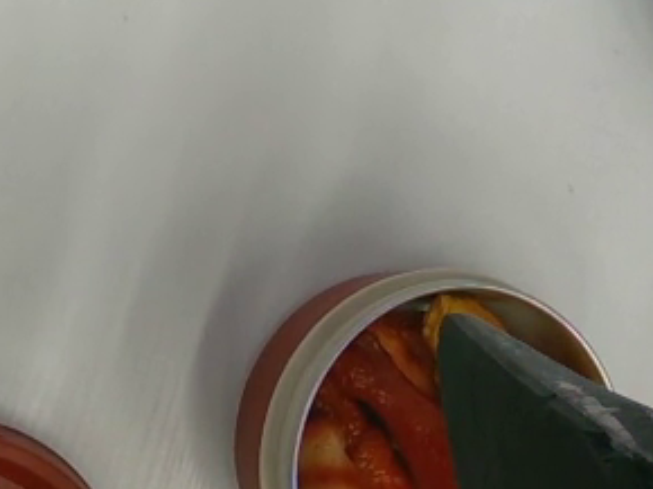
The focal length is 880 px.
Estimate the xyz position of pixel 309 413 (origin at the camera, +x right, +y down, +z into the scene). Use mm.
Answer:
(-6, 51, 269)

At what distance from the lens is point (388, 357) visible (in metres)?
0.283

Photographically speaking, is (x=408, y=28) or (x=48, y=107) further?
(x=408, y=28)

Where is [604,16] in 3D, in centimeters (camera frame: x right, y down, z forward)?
(10.6, -8.8, 35.6)

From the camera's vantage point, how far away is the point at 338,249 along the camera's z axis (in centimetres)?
31.1

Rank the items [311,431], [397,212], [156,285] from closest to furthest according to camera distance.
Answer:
[311,431]
[156,285]
[397,212]

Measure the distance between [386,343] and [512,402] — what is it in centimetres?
16.7

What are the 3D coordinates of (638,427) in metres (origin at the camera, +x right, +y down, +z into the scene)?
(0.033, 0.020, 0.100)

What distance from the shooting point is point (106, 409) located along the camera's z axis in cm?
27.9

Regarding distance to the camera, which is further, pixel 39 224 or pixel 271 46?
pixel 271 46

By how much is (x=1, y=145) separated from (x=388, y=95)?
137 mm

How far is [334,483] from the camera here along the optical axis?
258 millimetres

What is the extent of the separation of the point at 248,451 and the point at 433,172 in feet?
0.396

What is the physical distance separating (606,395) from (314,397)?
6.65 inches

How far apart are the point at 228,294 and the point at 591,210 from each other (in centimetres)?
14.7

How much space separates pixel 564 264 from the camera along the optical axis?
0.346 metres

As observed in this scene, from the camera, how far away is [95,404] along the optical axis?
0.911ft

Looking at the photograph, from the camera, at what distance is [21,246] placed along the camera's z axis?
27.0 cm

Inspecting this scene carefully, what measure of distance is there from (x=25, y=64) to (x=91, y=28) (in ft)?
0.081

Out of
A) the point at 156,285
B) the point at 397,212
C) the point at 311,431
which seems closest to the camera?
the point at 311,431

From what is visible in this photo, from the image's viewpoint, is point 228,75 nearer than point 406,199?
Yes

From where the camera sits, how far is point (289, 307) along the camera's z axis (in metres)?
0.304

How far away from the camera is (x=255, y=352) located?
29.9cm
